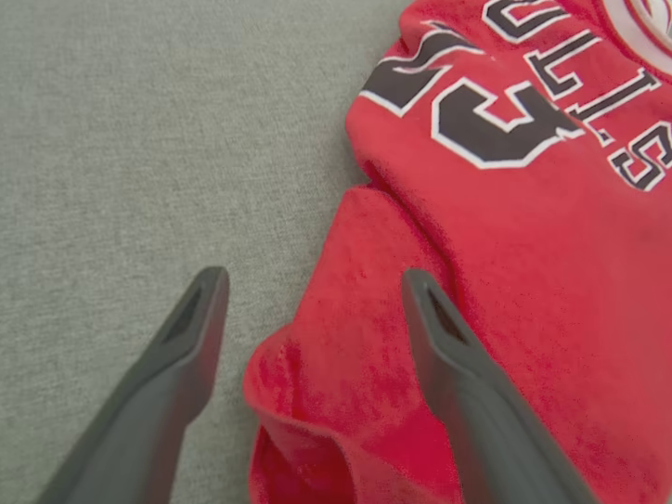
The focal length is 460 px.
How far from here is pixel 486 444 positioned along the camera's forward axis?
66 millimetres

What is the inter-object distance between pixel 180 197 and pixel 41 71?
0.318 ft

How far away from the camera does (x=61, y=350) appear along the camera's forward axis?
0.437 feet

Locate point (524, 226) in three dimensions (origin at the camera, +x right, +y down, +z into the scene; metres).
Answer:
(0.063, -0.009, 0.153)

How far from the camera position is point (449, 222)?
15.0 cm

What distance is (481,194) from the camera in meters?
0.158

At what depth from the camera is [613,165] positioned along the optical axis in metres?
0.205

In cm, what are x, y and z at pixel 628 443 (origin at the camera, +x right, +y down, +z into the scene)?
(8.4, 5.5, 12.9)

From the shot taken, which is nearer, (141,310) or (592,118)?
(141,310)

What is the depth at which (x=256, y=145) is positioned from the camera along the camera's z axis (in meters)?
0.190

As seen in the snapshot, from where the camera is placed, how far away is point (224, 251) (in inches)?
6.32

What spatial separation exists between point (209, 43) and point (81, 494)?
0.220 metres

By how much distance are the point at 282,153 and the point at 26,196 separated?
0.096 metres

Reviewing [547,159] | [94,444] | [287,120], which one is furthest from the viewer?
[287,120]

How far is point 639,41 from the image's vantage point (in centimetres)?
26.6

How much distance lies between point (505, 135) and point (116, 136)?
15.2 centimetres

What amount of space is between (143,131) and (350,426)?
14.0 centimetres

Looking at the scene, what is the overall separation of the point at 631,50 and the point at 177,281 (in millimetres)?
284

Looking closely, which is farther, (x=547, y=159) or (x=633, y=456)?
(x=547, y=159)

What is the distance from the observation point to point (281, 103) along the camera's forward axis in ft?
0.682

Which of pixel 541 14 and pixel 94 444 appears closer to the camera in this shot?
pixel 94 444

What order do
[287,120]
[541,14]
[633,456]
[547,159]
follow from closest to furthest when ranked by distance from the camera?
[633,456] < [547,159] < [287,120] < [541,14]

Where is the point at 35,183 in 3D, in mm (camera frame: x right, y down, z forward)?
(-109, -25, 161)
